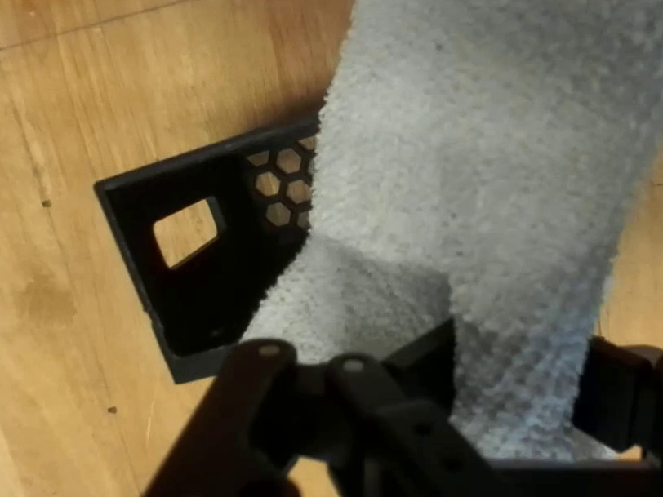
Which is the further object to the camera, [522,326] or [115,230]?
[115,230]

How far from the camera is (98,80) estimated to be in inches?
13.44

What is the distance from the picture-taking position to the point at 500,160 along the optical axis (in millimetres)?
134

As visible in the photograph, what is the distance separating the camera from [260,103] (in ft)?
1.086

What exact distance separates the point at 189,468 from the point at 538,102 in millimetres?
100

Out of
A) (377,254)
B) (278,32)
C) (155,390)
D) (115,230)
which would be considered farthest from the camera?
(155,390)

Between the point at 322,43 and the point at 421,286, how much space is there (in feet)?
0.676

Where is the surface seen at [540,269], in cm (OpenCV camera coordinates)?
(4.6, 0.5, 12.8)

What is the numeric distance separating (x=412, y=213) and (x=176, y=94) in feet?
0.744

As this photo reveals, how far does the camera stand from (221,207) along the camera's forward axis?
12.48 inches

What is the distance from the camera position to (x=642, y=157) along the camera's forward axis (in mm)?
121

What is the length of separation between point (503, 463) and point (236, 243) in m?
0.242

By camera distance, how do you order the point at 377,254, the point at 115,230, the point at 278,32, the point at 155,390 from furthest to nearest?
the point at 155,390 > the point at 278,32 > the point at 115,230 > the point at 377,254

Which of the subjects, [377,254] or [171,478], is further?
[377,254]

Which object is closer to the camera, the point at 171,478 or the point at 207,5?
the point at 171,478

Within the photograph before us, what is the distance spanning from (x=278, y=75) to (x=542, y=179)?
22.5cm

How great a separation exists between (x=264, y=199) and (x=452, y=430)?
0.857 feet

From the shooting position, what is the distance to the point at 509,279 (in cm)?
13.1

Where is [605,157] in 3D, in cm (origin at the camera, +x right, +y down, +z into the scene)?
(5.8, -1.9, 12.3)

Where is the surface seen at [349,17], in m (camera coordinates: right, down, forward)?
(0.009, -0.121, 0.314)

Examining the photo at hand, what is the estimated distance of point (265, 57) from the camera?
0.325 meters

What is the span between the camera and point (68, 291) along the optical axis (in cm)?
37.8

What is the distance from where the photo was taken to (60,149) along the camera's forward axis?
1.164 ft
